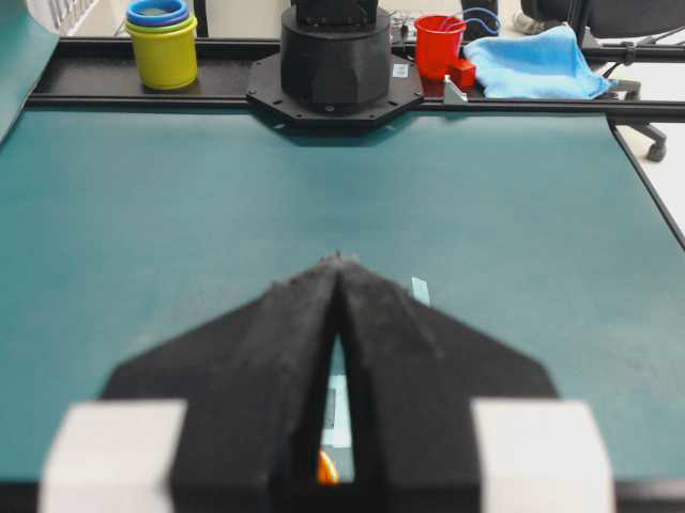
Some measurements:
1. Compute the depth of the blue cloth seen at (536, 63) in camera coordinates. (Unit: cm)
around 86 cm
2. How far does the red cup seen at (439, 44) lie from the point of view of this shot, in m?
around 0.79 m
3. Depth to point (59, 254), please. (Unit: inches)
around 22 in
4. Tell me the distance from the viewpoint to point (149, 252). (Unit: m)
around 0.56 m
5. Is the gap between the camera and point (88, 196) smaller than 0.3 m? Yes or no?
no
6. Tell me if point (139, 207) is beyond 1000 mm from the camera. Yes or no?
no
